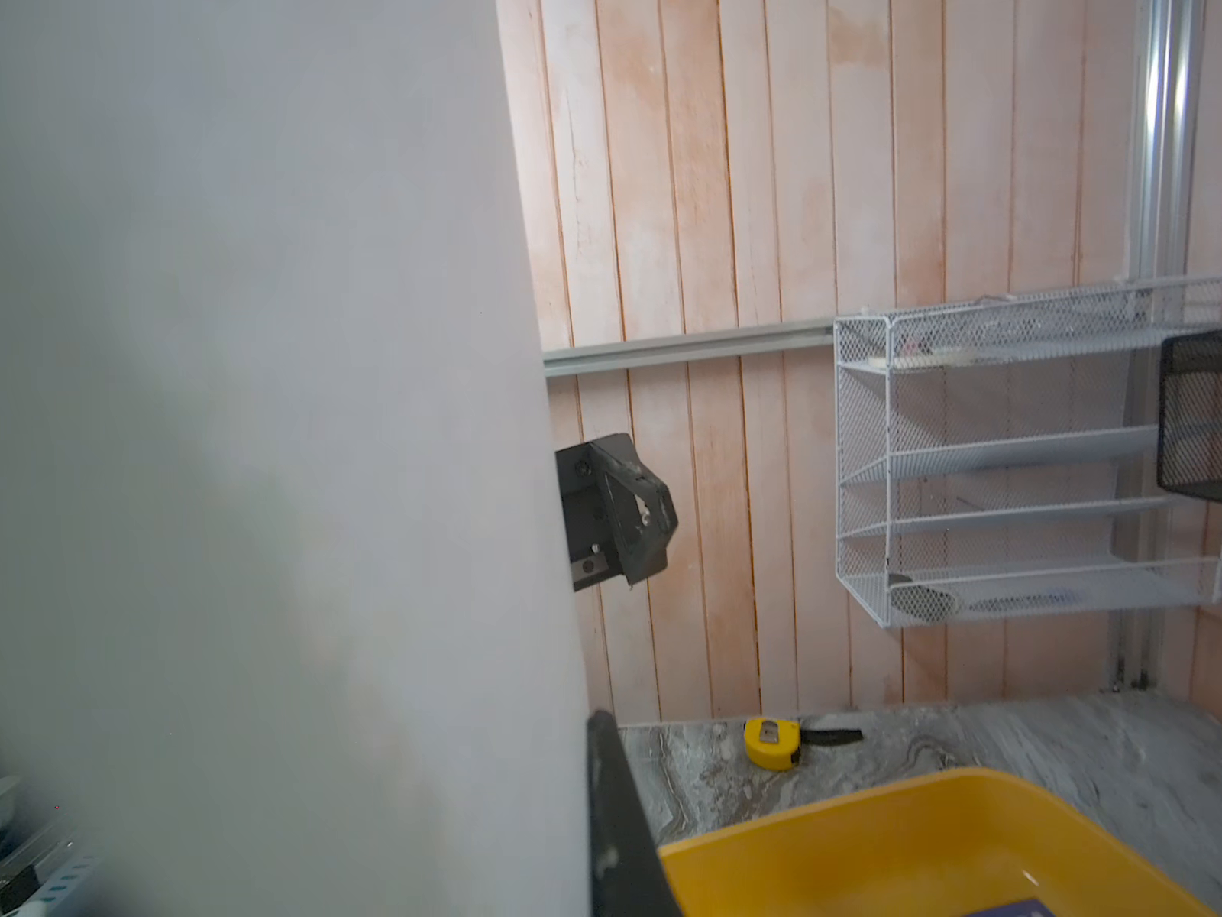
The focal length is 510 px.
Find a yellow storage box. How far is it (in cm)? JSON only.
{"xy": [961, 842], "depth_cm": 40.4}
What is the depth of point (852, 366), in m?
0.546
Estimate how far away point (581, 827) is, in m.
0.068
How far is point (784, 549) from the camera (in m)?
0.644
